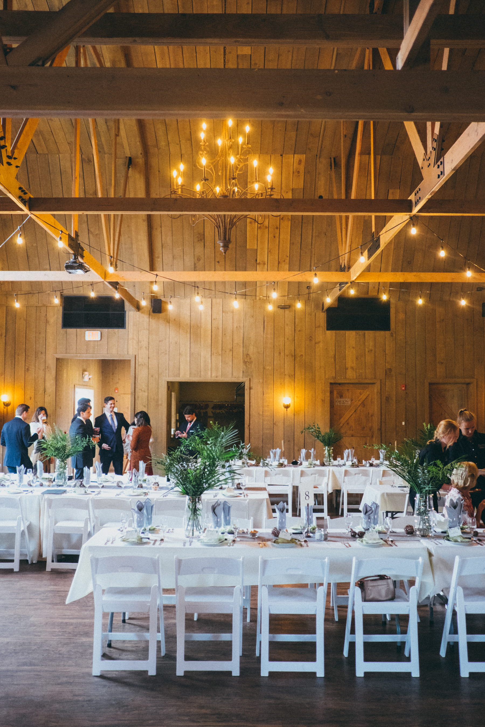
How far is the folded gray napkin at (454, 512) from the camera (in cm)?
453.1
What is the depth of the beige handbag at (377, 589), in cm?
389.5
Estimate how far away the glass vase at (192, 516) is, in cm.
451.6
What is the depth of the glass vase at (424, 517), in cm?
466.4
